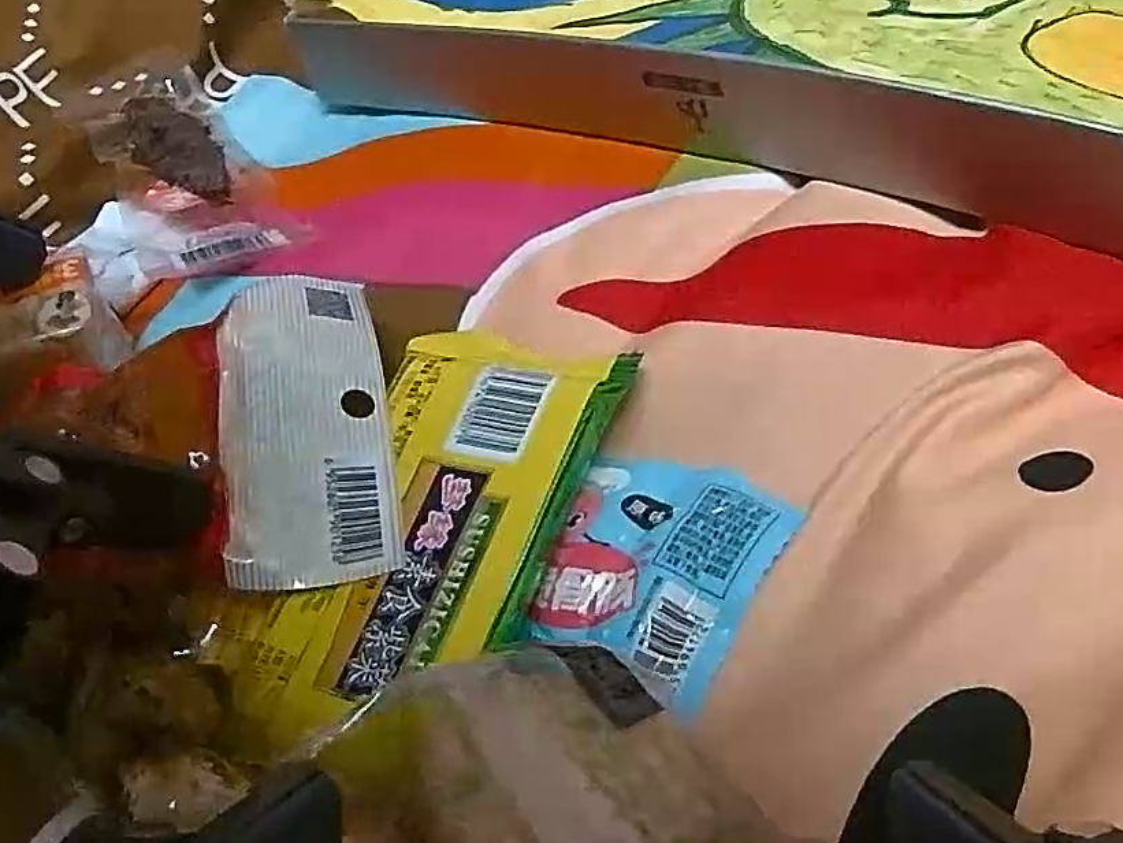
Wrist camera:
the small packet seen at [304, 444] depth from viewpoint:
203 millimeters
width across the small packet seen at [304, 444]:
36 millimeters
